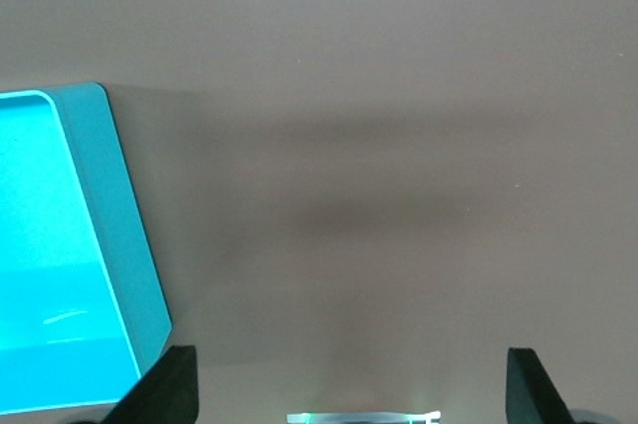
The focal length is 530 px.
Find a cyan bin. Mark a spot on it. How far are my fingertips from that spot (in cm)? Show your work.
Where the fingertips would meet: pixel (355, 359), depth ≈ 16.4 cm
Cyan bin: pixel (61, 320), depth ≈ 61.5 cm
Ahead = object depth - fingertip depth = 61.5 - 16.4 = 45.1 cm
Right of the fingertips ≈ -37.6 cm
Down from the fingertips ≈ 12.7 cm
Total distance = √(ahead² + right² + down²) = √(45.1² + (-37.6)² + 12.7²) = 60.1 cm
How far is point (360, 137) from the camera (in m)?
0.555
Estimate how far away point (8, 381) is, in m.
0.578
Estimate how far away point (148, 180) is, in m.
0.566
